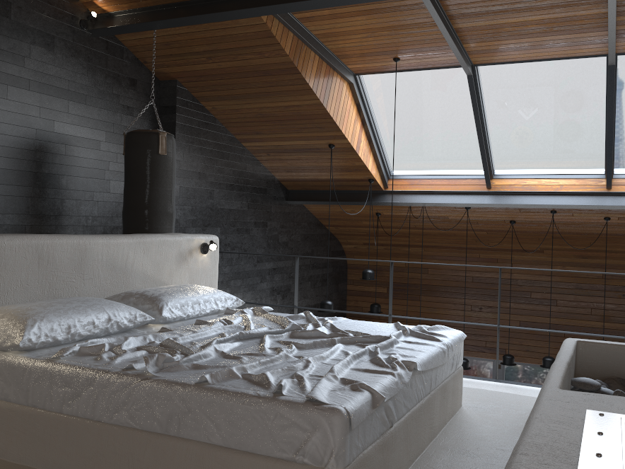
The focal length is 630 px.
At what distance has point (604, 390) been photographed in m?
3.10

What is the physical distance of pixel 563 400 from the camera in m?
2.34

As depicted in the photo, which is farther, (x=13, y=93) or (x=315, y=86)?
(x=315, y=86)

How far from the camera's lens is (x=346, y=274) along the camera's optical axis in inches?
416

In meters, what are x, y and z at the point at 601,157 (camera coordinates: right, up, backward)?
(3.19, 0.85, -6.83)

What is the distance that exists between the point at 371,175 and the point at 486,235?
2185 mm

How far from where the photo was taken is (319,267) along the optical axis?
31.4 feet

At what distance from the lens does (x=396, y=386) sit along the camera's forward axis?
2.43 metres

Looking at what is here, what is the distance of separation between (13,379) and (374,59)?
4.85 m

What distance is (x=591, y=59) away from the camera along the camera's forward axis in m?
5.97

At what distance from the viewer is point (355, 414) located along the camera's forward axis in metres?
2.06

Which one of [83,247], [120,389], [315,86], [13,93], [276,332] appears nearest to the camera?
[120,389]

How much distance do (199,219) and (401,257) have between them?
167 inches

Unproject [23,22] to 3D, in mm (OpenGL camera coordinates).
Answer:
(-2246, 1651, -4912)

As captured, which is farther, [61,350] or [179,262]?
[179,262]

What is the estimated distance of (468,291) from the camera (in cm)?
969

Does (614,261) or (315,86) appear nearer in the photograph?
(315,86)

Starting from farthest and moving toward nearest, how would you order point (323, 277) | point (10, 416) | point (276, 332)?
point (323, 277), point (276, 332), point (10, 416)

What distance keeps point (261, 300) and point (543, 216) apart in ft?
12.2

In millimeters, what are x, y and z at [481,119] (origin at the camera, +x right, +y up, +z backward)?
(1854, 1262, -6808)

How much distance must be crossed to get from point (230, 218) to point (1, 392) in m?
4.77

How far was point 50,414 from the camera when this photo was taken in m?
2.52

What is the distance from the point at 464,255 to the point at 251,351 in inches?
282
